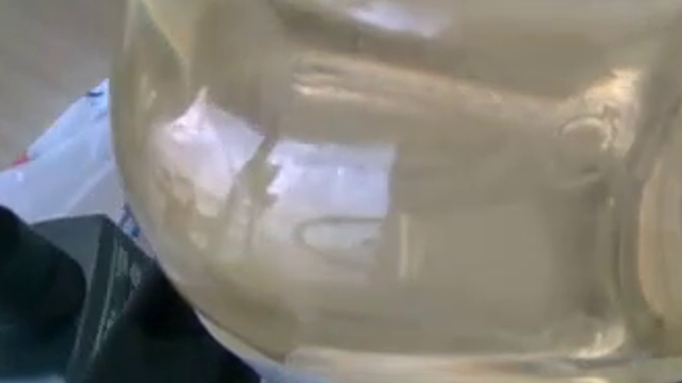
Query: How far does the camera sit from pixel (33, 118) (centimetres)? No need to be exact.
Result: 44 cm
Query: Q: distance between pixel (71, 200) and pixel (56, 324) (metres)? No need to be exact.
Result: 0.08 m
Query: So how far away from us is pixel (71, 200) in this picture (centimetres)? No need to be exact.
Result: 28 cm
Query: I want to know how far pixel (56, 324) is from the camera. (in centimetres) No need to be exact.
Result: 21 cm
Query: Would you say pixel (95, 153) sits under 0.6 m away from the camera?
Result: yes
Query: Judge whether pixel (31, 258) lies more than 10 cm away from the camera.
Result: yes
